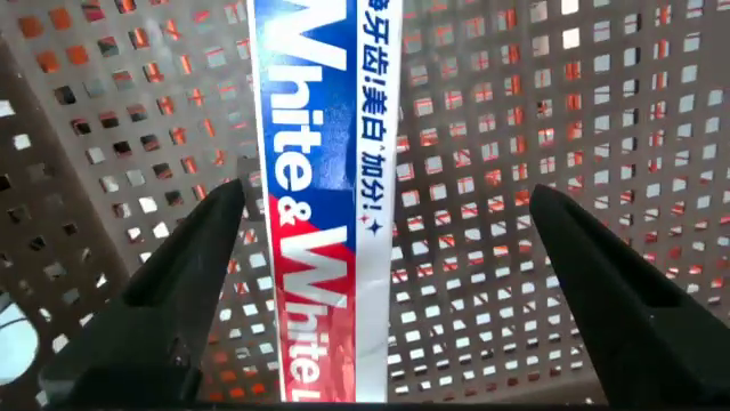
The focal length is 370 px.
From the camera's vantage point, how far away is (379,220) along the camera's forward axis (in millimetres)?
102

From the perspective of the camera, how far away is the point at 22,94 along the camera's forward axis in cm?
12.7

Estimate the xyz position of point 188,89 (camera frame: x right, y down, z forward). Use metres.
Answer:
(-0.062, -0.041, 0.132)

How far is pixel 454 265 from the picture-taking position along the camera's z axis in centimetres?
16.5

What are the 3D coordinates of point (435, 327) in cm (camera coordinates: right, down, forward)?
(3.4, 5.8, 17.7)

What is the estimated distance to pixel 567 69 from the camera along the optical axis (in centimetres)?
13.6

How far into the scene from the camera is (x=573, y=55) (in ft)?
0.44

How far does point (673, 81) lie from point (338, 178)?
5.35 inches

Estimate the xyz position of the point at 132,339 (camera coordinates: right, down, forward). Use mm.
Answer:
(-41, 24, 66)

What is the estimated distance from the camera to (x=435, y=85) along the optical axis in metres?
0.14

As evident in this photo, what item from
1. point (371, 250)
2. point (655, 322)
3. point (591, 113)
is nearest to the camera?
point (655, 322)

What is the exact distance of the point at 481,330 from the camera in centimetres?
17.8

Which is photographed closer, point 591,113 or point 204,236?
point 204,236

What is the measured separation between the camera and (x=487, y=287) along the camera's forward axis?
0.557 ft

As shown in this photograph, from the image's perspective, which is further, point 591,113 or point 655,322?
point 591,113

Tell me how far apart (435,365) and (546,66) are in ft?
0.47

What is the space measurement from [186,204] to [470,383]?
162 mm

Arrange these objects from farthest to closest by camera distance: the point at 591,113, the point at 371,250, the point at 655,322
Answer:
1. the point at 591,113
2. the point at 371,250
3. the point at 655,322

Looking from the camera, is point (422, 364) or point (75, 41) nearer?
point (75, 41)

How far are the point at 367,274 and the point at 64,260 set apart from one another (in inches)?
4.44

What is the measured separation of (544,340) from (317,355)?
12.5 centimetres

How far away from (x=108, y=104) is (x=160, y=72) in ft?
0.08

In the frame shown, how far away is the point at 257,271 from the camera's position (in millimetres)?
160
